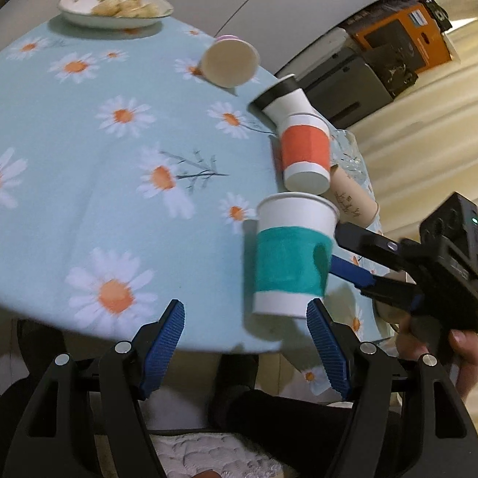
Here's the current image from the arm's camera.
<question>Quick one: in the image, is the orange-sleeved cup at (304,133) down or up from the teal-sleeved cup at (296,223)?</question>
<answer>Up.</answer>
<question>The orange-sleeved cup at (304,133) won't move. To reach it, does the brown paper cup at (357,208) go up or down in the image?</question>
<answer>Up.</answer>
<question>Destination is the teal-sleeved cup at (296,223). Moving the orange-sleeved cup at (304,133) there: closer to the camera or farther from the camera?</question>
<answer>Closer.</answer>
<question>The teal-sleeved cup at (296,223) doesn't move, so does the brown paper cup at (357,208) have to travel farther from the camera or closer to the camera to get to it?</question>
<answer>Closer.</answer>
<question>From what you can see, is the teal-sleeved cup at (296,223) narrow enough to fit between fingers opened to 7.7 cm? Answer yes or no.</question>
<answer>Yes.</answer>
